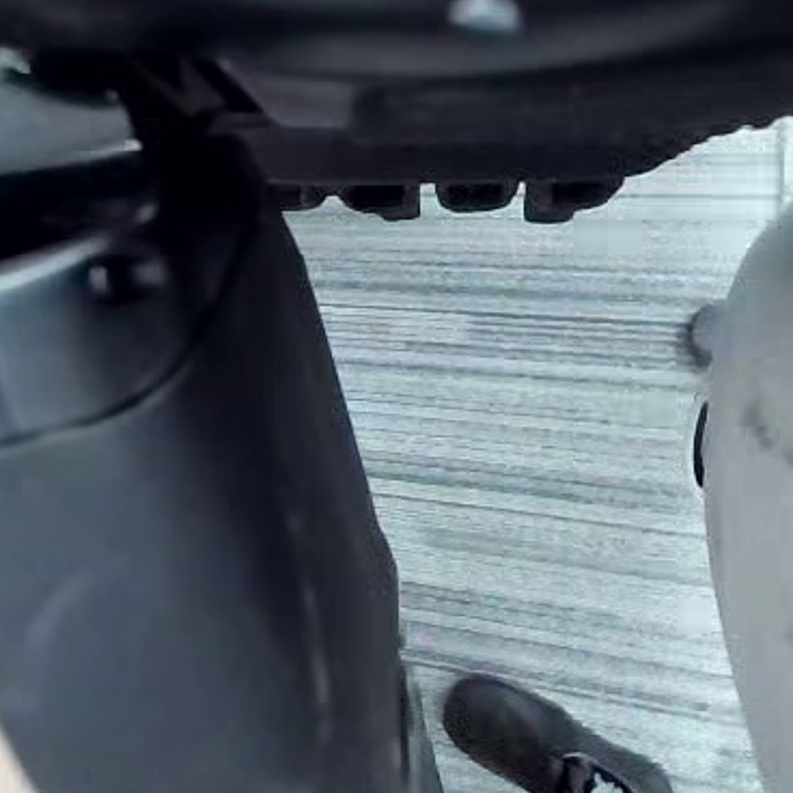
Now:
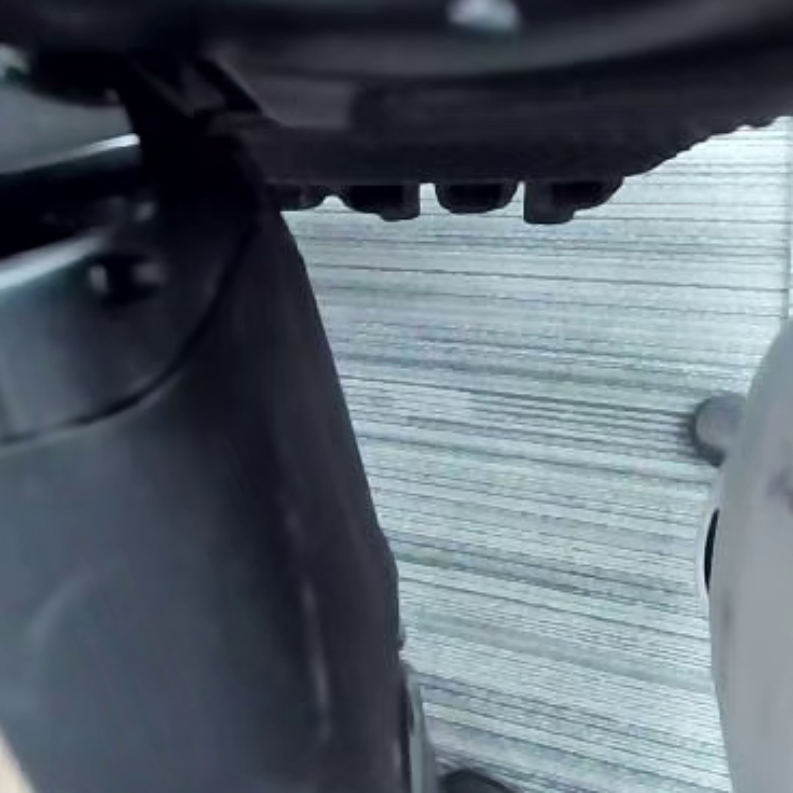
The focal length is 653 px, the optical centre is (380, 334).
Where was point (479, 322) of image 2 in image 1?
[475, 243]
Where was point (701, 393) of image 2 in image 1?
[697, 302]
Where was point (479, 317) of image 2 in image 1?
[475, 238]
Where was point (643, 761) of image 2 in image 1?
[648, 654]
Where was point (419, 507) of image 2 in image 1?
[422, 429]
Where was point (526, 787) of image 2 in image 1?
[537, 685]
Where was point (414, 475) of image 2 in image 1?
[416, 398]
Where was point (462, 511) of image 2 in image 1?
[465, 431]
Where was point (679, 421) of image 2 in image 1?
[676, 331]
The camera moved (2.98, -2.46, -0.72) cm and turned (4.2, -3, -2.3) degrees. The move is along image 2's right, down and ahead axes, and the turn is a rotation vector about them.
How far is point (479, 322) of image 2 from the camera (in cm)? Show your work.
Same point in image 1: (475, 243)
Lens distortion: small
With the camera's turn undone = (475, 243) rotated by (-4.2, 3, 2.3) degrees = (512, 295)
Disparity in x = 512 - 479 = 33 px
Pixels from centre = 512 - 380 = 132 px
Depth = (focal length * move right - pixels from centre * move ahead) / disparity = (653 * 2.98 - 132 * (-0.72)) / 33 = (1945.94 - (-95.04)) / 33 = 2040.98 / 33 = 61.8 cm
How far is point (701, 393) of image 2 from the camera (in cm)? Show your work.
Same point in image 1: (697, 302)
Lens distortion: small
With the camera's turn undone = (697, 302) rotated by (-4.2, 3, 2.3) degrees = (740, 363)
Disparity in x = 740 - 701 = 39 px
Pixels from centre = 740 - 380 = 360 px
Depth = (focal length * move right - pixels from centre * move ahead) / disparity = (653 * 2.98 - 360 * (-0.72)) / 39 = (1945.94 - (-259.2)) / 39 = 2205.14 / 39 = 56.5 cm
